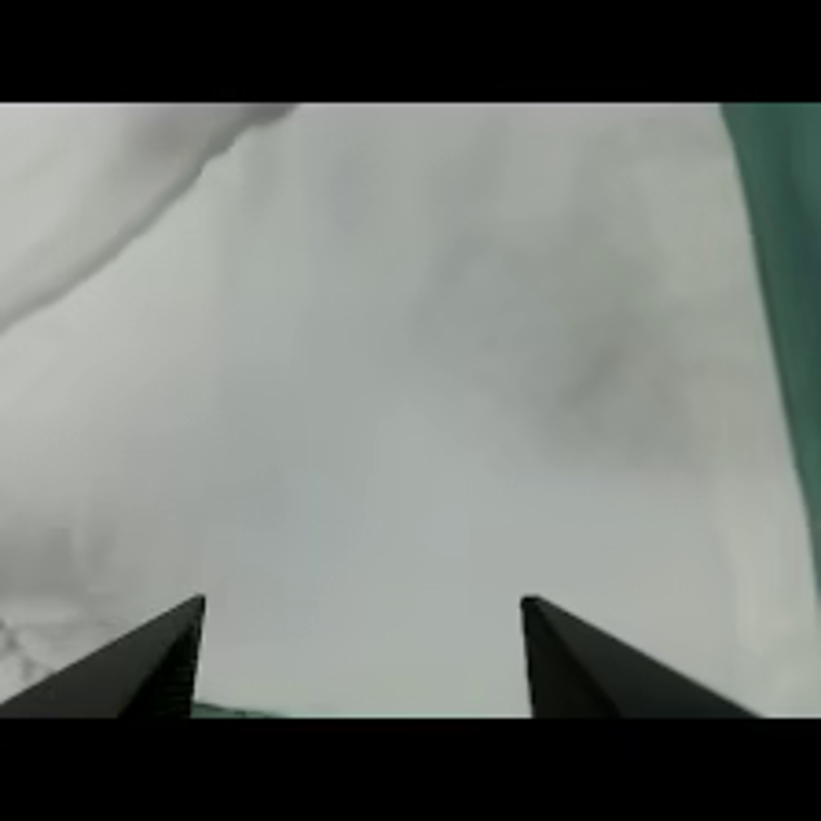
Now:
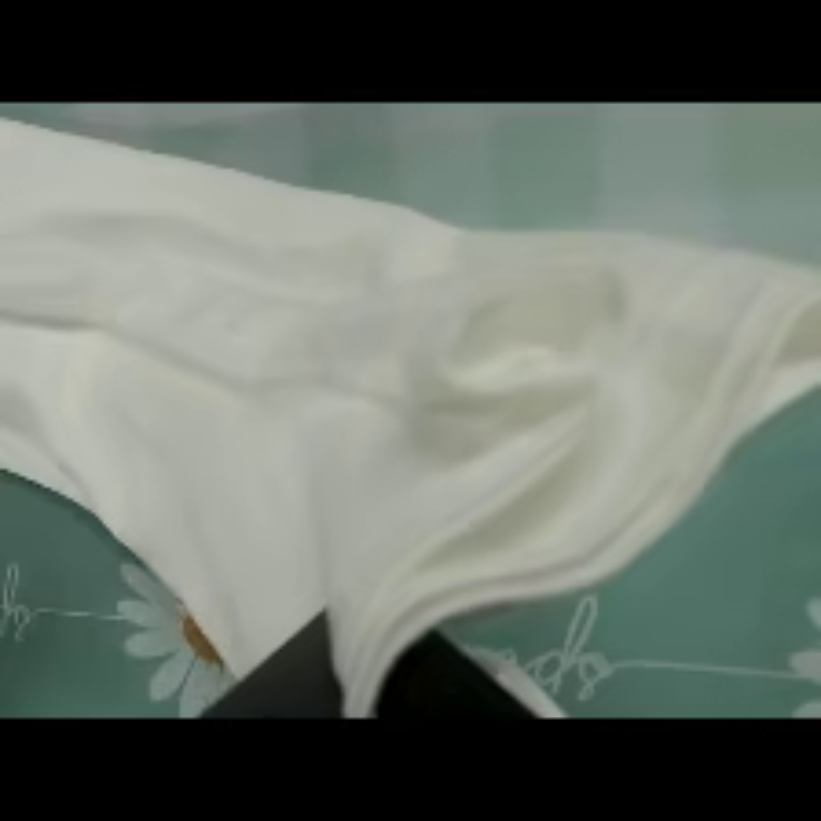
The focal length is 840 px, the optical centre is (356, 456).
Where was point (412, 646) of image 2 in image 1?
on the gripper
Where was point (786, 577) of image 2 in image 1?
out of view
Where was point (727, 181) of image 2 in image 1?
out of view
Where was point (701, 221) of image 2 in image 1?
out of view
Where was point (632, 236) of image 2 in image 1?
out of view
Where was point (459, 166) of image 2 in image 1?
out of view
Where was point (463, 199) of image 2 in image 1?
out of view
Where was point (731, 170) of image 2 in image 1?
out of view
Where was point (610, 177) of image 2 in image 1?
out of view
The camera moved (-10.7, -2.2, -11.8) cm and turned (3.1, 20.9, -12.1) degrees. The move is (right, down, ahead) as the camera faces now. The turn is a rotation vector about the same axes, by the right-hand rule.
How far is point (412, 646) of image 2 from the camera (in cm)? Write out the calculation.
In image 1: it moves with the camera, so can't triangulate
Depth by eye: about 16.3 cm
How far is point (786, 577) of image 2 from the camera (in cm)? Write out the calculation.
In image 1: out of view, so can't triangulate
Depth by eye: about 30.6 cm
